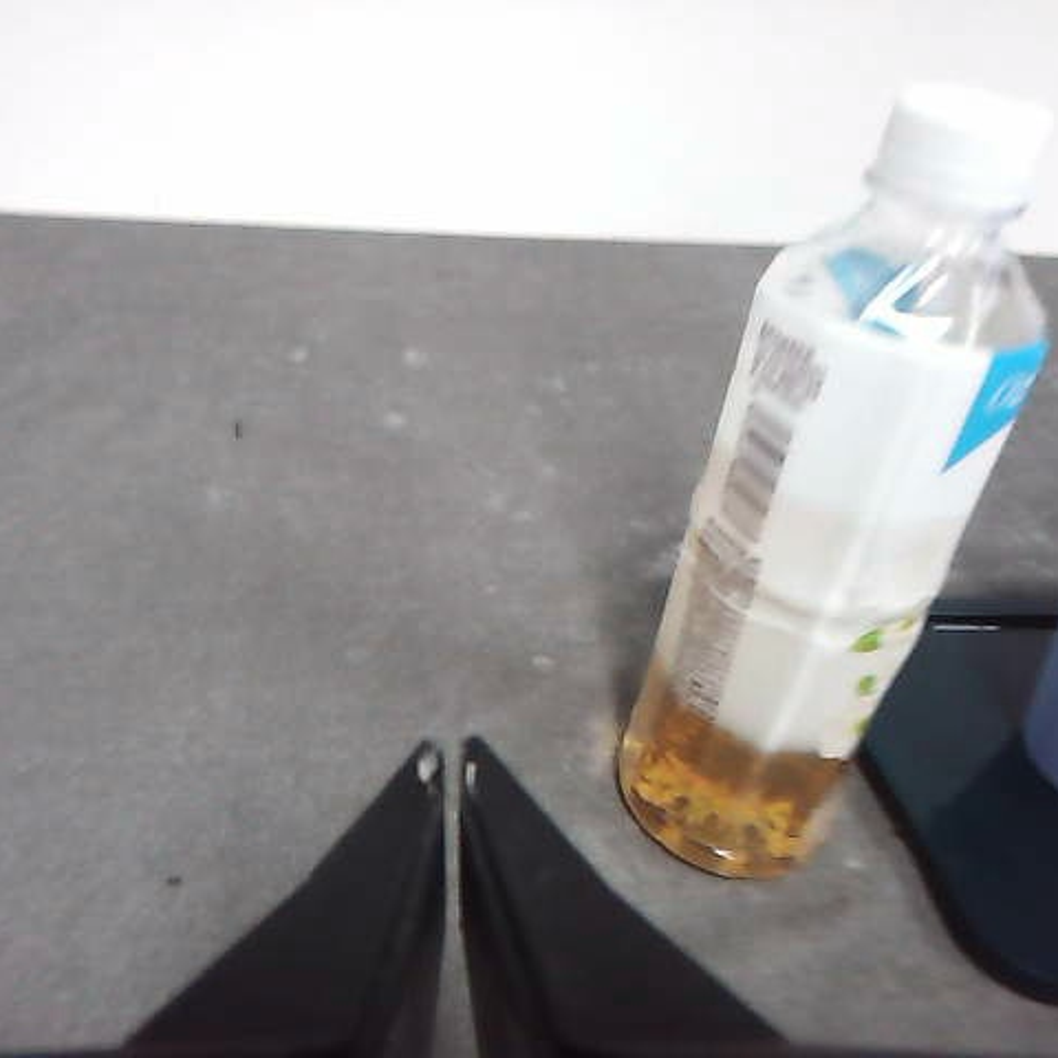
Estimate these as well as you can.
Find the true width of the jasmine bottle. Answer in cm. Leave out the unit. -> 6.0
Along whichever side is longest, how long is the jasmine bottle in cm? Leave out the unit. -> 21.1
